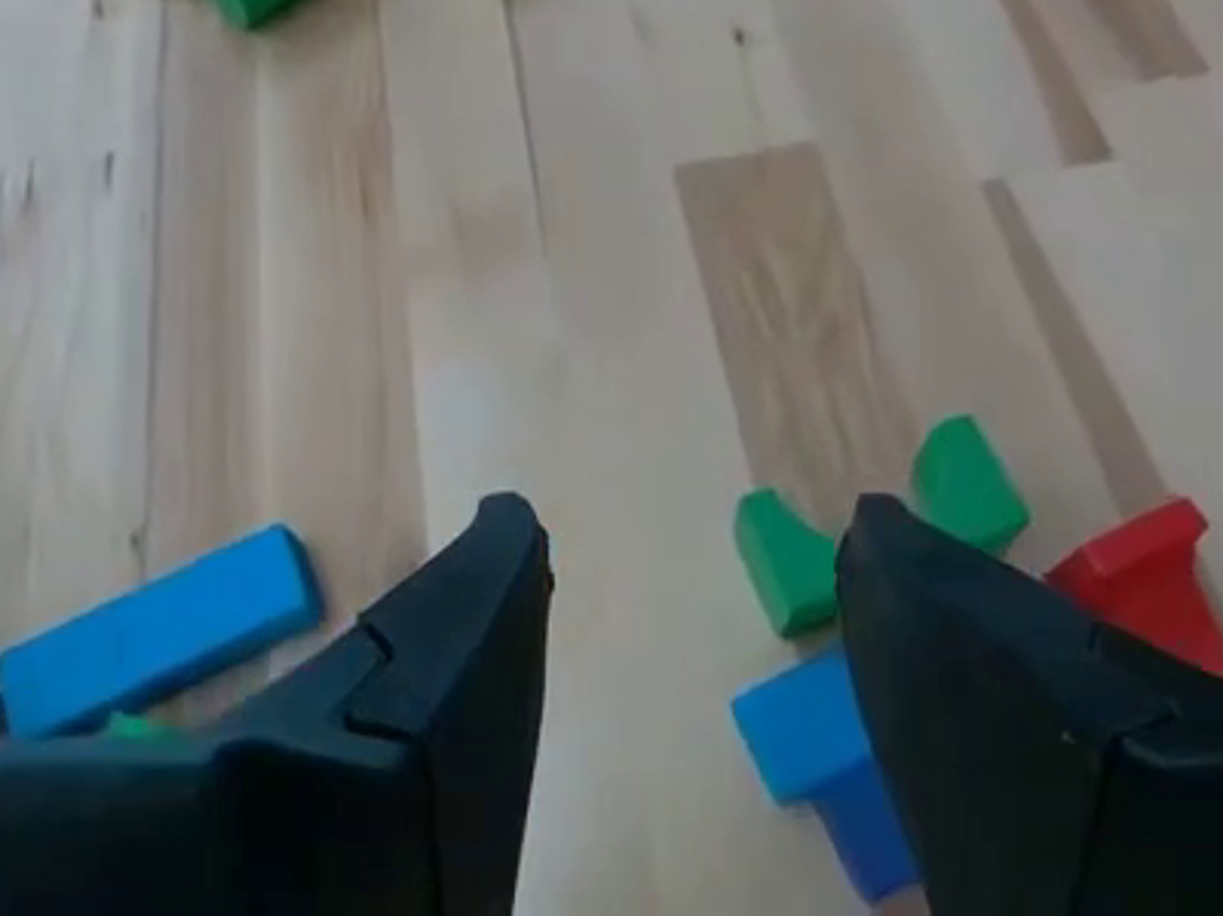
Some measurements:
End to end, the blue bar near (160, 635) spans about 7.8 centimetres.
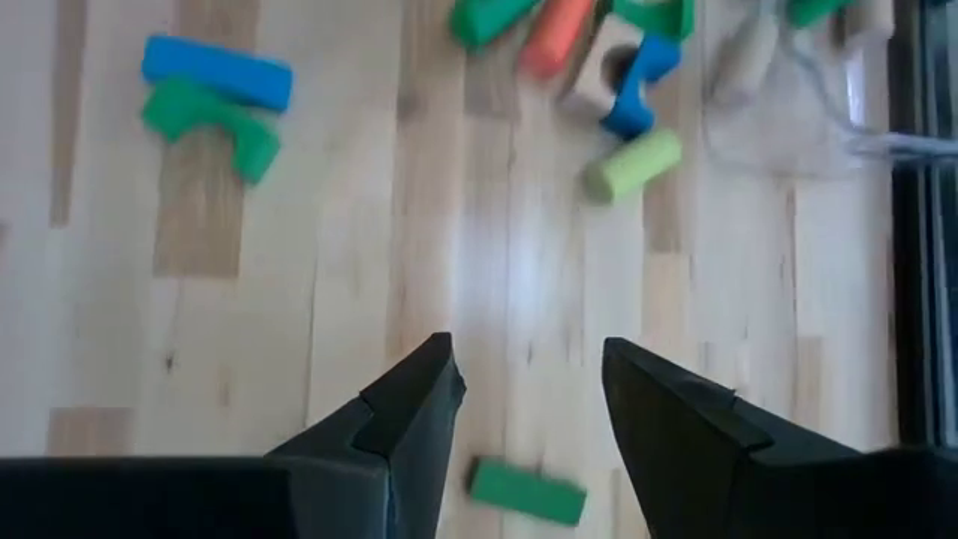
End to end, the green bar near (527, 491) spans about 7.8 centimetres.
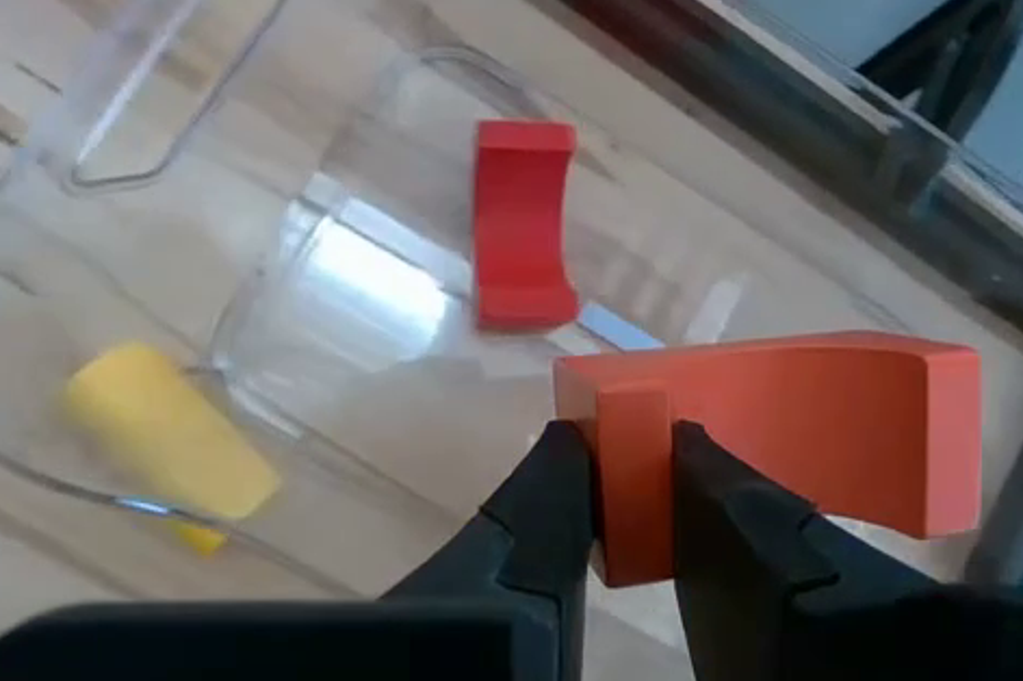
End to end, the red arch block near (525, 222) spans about 6.6 centimetres.
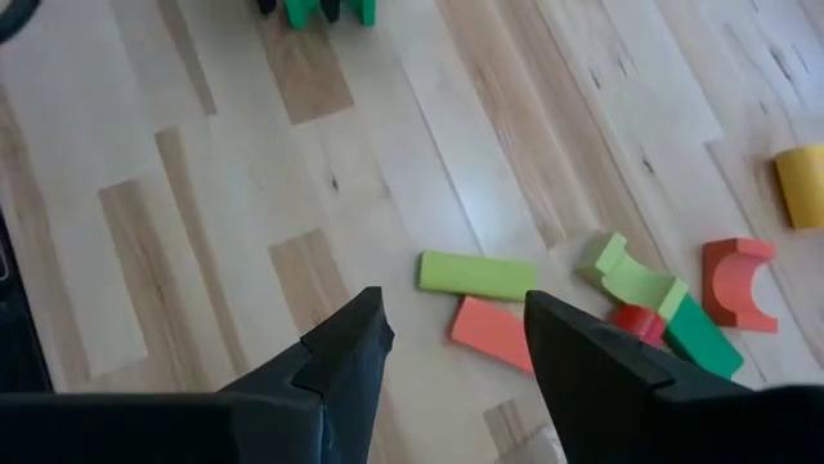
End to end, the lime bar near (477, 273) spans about 7.8 centimetres.
